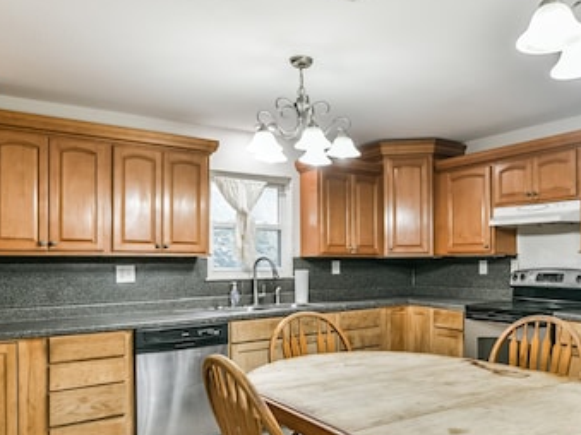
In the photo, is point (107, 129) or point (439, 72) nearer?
point (439, 72)

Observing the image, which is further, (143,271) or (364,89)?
(143,271)

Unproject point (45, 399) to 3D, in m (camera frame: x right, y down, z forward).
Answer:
(-1.38, 1.06, 3.23)

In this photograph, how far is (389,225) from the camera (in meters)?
4.87

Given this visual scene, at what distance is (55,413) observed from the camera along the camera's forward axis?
325 cm

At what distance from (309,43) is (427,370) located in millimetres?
1710

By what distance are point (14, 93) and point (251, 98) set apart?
4.84ft

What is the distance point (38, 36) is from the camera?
113 inches

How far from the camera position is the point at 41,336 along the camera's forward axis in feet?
10.7

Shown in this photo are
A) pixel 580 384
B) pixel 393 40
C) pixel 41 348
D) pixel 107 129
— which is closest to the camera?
pixel 580 384

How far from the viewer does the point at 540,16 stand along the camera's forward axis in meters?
1.51

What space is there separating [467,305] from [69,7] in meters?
3.21

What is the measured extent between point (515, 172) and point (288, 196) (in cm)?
197

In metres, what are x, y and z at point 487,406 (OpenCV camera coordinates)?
(0.67, 0.65, 1.72)

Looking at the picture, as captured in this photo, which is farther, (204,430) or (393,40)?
(204,430)

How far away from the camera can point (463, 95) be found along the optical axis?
11.7ft

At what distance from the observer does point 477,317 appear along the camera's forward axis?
3947 mm

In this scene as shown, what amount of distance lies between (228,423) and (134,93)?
106 inches

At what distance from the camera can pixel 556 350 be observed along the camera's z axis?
231 cm

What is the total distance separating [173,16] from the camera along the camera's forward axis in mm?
2604

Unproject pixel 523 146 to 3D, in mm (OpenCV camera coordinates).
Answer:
(1811, -549, 4049)

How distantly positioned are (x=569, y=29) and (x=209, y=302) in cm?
349

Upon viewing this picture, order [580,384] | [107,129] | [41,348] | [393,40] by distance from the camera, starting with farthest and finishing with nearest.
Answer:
1. [107,129]
2. [41,348]
3. [393,40]
4. [580,384]
